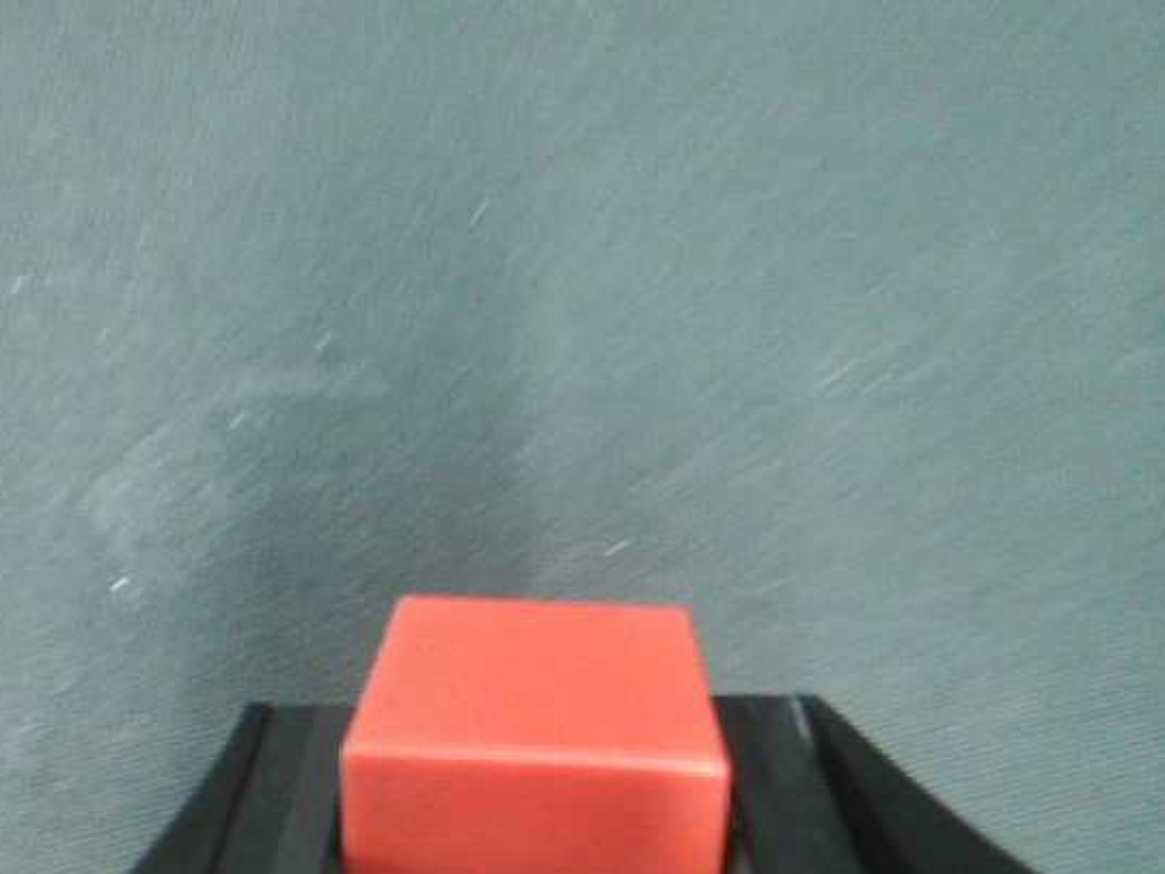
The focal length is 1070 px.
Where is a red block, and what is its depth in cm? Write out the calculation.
Position in the image: (536, 771)
Edge pixels: (344, 816), (725, 816)
Span in pixels = 725 − 344 = 381 px
True span ≈ 3.2 cm
Depth = focal length × true span / span in pixels = 1070 × 3.2 / 381 = 9.0 cm
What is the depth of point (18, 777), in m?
0.238
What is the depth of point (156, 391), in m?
0.259
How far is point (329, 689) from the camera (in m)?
0.244
